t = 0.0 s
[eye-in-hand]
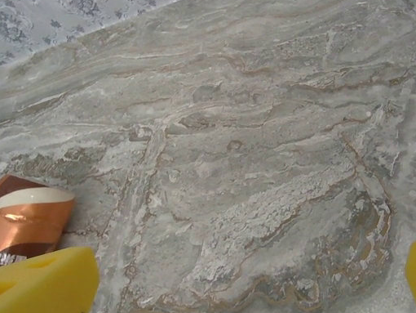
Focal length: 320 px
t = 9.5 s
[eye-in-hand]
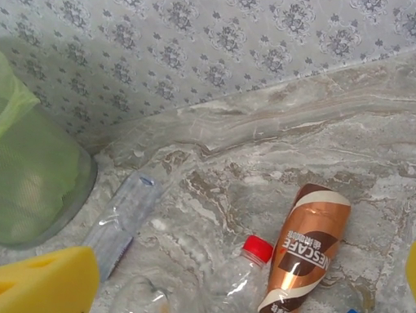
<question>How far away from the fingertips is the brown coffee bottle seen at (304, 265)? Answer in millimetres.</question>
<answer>227</answer>
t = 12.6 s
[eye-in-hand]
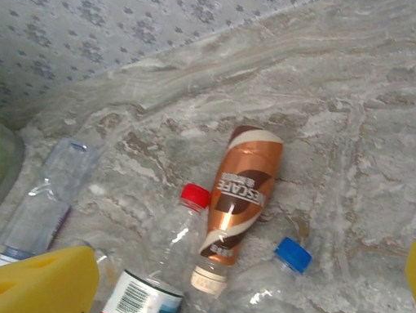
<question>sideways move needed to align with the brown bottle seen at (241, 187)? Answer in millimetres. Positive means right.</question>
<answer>-7</answer>
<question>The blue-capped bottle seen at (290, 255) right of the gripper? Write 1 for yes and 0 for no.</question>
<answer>1</answer>
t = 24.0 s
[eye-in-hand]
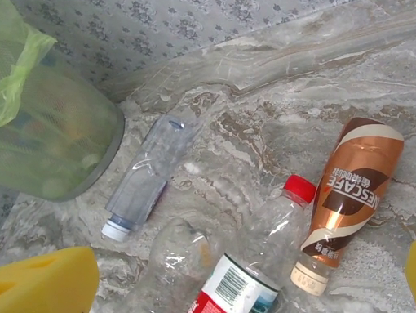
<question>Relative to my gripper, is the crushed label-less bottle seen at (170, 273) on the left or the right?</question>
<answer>left</answer>
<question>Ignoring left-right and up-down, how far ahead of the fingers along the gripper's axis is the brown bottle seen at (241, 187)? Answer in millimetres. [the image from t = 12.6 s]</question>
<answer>186</answer>
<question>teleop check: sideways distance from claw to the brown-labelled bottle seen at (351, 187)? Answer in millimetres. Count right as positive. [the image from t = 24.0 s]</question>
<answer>90</answer>
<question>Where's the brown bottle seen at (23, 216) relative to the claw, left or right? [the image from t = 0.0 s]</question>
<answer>left</answer>
